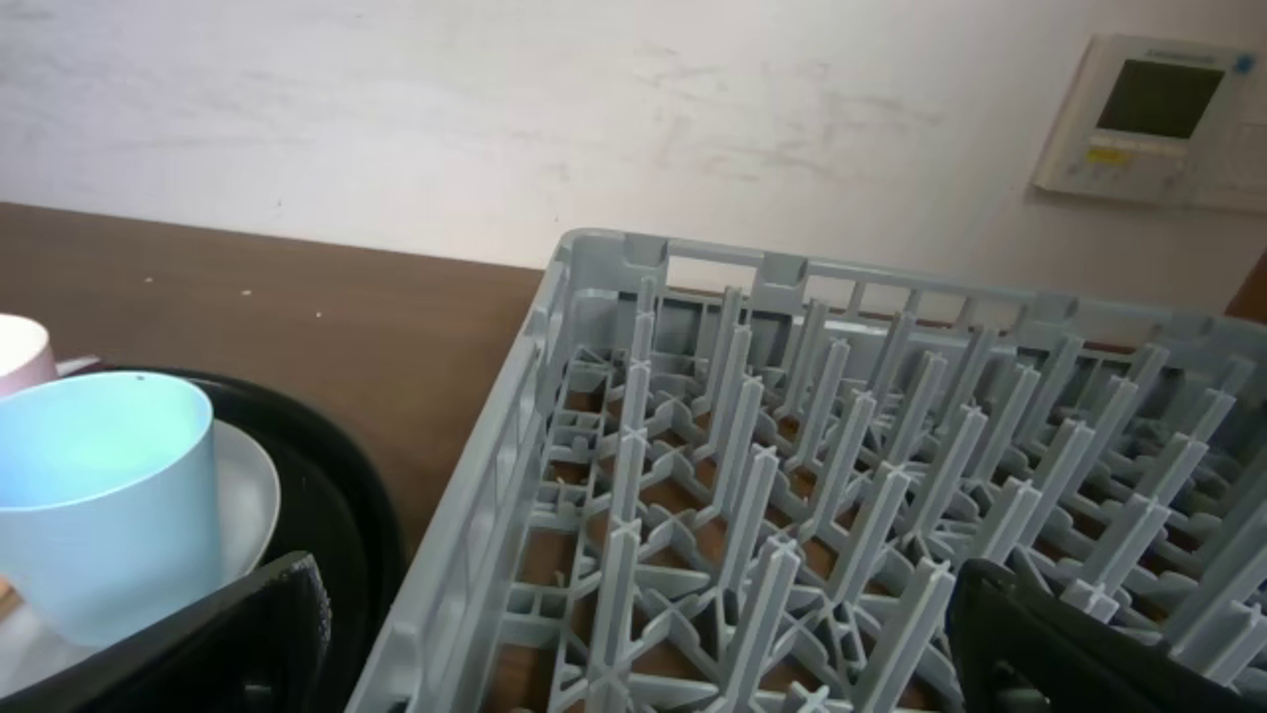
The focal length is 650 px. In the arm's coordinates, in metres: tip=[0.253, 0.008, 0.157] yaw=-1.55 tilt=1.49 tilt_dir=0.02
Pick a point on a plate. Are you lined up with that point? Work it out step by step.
Plate: at (36, 654)
Spot straight below the gripper: below the picture
Error right in the picture ≈ -0.206 m
Error up in the picture ≈ 0.085 m
Picture right, in the arm's axes = (cos(yaw), sin(yaw)) = (cos(-1.55), sin(-1.55)) = (0.021, -1.000)
Picture up, in the arm's axes = (-sin(yaw), cos(yaw)) = (1.000, 0.021)
Move = error right * picture right + error up * picture up = -0.206 * (0.021, -1.000) + 0.085 * (1.000, 0.021) = (0.081, 0.208) m
Goal = tip + move = (0.253, 0.008) + (0.081, 0.208) = (0.334, 0.216) m
Length of the move = sqrt(0.081^2 + 0.208^2) = 0.223 m
Lined up (within 0.02 m)? 0.223 >= 0.02, so no
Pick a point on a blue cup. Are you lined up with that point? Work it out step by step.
Blue cup: at (107, 448)
Spot straight below the gripper: below the picture
Error right in the picture ≈ -0.200 m
Error up in the picture ≈ 0.135 m
Picture right, in the arm's axes = (cos(yaw), sin(yaw)) = (cos(-1.55), sin(-1.55)) = (0.021, -1.000)
Picture up, in the arm's axes = (-sin(yaw), cos(yaw)) = (1.000, 0.021)
Move = error right * picture right + error up * picture up = -0.200 * (0.021, -1.000) + 0.135 * (1.000, 0.021) = (0.131, 0.203) m
Goal = tip + move = (0.253, 0.008) + (0.131, 0.203) = (0.384, 0.211) m
Length of the move = sqrt(0.131^2 + 0.203^2) = 0.242 m
Lined up (within 0.02 m)? 0.242 >= 0.02, so no
